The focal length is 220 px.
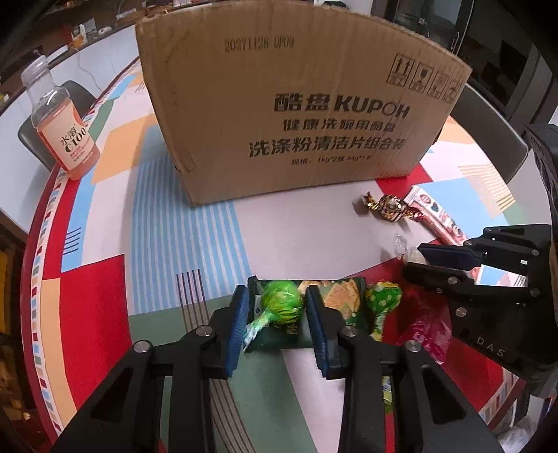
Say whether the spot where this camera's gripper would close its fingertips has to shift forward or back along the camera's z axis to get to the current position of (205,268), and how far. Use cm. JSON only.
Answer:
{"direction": "forward", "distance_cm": 2.3}

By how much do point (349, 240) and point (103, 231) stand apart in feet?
0.764

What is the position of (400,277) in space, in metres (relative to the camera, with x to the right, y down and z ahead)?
(0.103, 0.033, 0.156)

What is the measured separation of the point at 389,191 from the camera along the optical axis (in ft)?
0.647

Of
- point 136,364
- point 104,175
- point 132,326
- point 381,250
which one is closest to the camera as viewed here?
point 136,364

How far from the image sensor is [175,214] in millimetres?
173

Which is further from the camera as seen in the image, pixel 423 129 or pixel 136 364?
pixel 423 129

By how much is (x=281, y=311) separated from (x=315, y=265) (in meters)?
0.063

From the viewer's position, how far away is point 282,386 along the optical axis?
4.65 inches

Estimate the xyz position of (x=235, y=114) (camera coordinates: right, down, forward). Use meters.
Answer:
(-0.023, -0.068, 0.104)

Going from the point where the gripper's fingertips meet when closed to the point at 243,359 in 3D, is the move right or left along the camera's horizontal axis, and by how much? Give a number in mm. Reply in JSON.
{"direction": "left", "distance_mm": 22}

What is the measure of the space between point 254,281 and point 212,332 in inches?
2.70

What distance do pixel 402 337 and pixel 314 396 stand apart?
7.5cm

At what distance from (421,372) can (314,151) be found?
146mm

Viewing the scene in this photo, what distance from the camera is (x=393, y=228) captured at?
0.581 ft

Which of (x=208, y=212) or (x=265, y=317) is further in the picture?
(x=208, y=212)

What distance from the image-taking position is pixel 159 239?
162 mm

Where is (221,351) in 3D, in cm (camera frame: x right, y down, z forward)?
(-2.0, 4.2, 6.9)

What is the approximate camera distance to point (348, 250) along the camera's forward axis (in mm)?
166

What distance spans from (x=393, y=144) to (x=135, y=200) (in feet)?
0.806

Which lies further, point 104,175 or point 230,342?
point 104,175

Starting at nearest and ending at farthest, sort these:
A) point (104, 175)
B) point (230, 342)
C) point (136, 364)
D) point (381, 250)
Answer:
point (136, 364) → point (230, 342) → point (381, 250) → point (104, 175)

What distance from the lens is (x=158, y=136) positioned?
0.740ft

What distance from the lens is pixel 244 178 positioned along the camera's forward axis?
0.157 metres

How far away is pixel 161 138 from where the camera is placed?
22.3 centimetres

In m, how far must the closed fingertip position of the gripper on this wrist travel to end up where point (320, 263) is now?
0.047

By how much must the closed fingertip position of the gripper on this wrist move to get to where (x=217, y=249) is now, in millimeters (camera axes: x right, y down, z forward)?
(-45, -25, 30)
